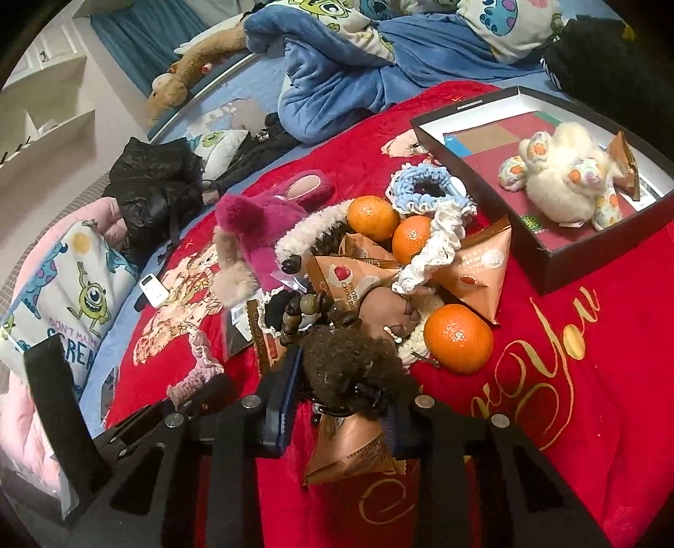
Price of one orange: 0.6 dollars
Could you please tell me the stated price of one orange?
The stated price of one orange is 0.6 dollars.

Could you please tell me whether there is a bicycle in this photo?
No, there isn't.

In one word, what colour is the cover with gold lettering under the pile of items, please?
Red

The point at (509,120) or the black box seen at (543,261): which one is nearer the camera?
The black box seen at (543,261)

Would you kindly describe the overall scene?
A gripper reaches over a bed towards a cluttered pile of soft toys, oranges, triangular packets and hair scrunchies. An open box with a fluffy toy in it sits to the right, and blankets, pillows and dark items lie around the bed.

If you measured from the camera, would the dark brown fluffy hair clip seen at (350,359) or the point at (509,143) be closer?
The dark brown fluffy hair clip seen at (350,359)

